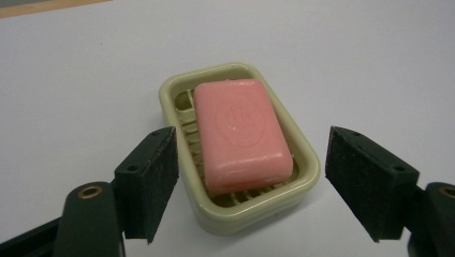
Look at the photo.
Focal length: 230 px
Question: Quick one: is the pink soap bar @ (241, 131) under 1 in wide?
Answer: No

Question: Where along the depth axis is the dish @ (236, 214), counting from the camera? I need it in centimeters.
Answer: Approx. 13.0 cm

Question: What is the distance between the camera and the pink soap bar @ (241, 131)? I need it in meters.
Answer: Approx. 0.143 m

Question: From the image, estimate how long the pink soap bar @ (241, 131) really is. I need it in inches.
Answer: Approx. 3.0 in

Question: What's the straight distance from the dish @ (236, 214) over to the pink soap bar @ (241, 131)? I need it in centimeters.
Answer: Approx. 4.8 cm

